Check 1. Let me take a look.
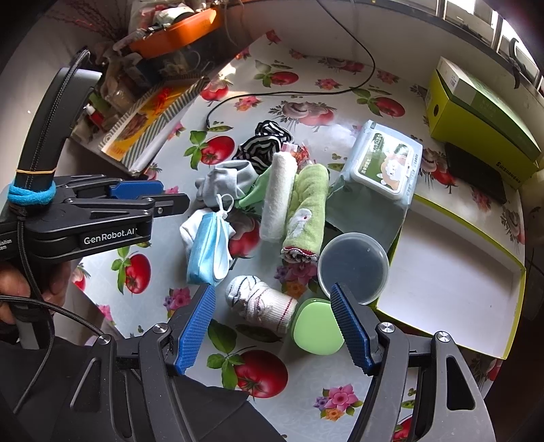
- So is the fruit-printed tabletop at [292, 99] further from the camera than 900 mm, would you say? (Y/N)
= N
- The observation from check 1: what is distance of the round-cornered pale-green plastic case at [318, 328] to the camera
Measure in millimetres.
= 168
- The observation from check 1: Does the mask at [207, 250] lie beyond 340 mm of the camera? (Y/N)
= N
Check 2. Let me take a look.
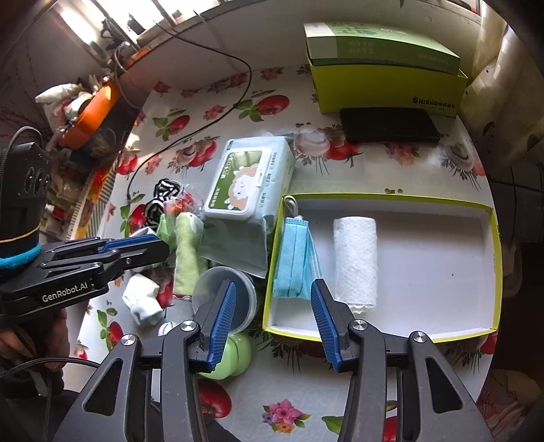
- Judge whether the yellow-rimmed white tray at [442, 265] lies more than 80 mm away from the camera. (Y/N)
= Y
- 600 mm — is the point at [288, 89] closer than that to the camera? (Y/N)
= Y
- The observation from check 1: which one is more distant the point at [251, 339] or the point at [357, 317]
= point at [251, 339]
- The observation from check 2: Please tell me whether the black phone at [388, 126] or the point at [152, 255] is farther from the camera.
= black phone at [388, 126]
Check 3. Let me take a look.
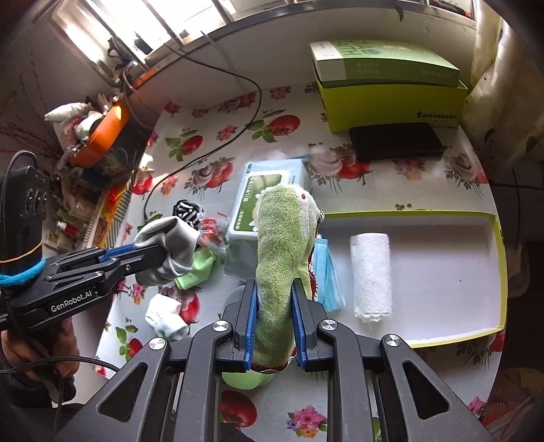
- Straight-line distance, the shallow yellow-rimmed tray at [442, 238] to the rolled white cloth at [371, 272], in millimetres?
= 120
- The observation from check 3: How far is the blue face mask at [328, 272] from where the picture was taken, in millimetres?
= 227
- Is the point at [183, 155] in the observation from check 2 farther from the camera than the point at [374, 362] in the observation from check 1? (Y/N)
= Y
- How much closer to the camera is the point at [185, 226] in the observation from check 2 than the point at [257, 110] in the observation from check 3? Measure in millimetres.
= 173
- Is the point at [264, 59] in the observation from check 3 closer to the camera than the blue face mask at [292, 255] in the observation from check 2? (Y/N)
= N
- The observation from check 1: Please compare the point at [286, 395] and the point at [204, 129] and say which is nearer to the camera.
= point at [286, 395]
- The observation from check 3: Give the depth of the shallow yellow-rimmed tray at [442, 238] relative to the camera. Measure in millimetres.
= 206
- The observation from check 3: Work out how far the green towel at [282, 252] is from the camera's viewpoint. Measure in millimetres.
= 110
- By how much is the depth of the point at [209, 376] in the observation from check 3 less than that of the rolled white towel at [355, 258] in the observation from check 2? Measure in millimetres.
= 145
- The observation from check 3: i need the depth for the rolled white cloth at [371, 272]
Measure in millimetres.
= 209
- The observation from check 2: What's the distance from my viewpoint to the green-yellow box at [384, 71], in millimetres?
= 205
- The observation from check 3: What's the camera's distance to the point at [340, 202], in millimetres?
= 284
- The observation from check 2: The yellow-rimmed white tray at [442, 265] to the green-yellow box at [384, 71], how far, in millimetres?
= 276
